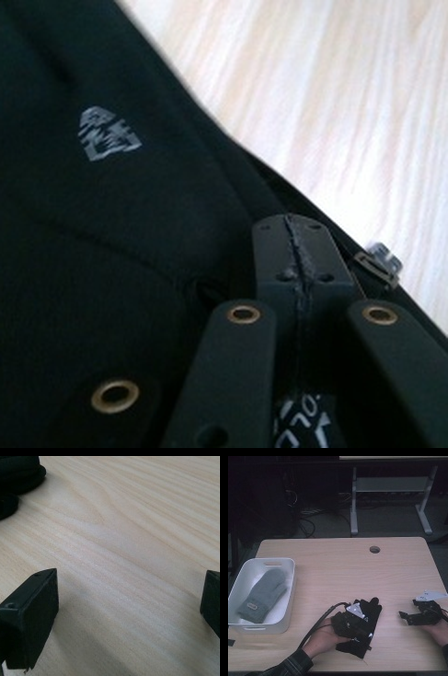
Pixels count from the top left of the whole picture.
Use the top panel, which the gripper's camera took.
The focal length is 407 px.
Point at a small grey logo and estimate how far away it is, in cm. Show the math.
Pixel: (109, 133)
Edge pixels: (81, 137), (126, 124)
Size in the image = √((126 - 81)² + (137 - 124)²) = 47 px
Real size ≈ 1.3 cm
Distance = focal length · real size / size in the image = 407 · 1.3 / 47 = 11.3 cm
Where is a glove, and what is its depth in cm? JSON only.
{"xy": [23, 232], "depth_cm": 9.4}
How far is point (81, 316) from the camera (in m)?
0.090
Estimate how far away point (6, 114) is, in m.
0.103
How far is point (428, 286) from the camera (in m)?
0.140
